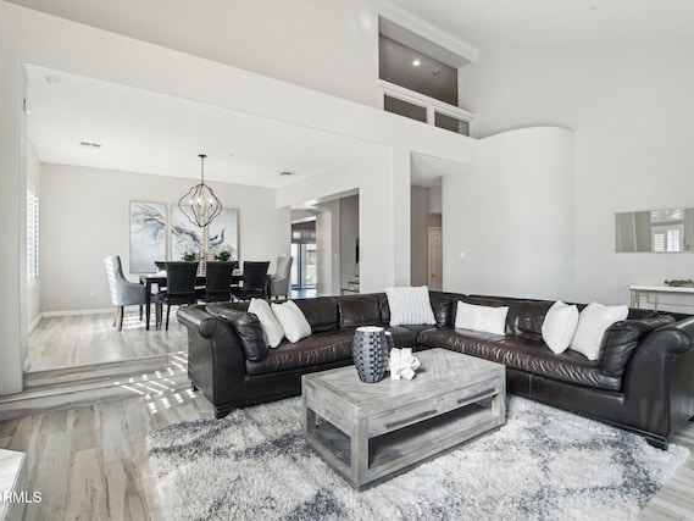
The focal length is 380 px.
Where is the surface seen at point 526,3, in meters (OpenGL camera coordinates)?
(2.50, 3.58, -5.34)

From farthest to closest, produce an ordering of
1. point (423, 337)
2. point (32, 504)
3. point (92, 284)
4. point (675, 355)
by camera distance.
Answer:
point (92, 284), point (423, 337), point (675, 355), point (32, 504)

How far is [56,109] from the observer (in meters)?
4.15

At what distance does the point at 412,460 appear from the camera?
7.14 feet

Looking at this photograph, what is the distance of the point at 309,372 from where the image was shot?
330cm

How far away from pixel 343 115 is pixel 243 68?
136 cm

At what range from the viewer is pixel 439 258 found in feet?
30.2

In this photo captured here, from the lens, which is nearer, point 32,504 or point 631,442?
point 32,504

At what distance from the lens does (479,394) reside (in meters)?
2.60

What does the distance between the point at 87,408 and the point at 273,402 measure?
60.8 inches

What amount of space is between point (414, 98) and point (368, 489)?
575cm

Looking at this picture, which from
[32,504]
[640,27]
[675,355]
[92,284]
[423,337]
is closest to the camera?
[32,504]

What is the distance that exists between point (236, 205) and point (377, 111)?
4156mm

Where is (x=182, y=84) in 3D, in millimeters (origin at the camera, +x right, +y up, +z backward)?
(-1666, 1776, -3854)

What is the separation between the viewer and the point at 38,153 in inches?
233

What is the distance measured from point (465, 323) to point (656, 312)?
161 cm

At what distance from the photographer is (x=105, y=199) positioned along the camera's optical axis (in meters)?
6.97

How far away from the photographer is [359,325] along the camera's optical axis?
418cm

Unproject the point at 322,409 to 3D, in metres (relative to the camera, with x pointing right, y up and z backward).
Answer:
(-0.15, -0.89, -2.30)

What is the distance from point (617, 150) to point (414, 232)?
160 inches

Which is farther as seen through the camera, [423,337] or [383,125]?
[383,125]

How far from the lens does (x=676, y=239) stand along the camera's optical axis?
17.8ft

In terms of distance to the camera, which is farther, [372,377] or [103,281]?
[103,281]
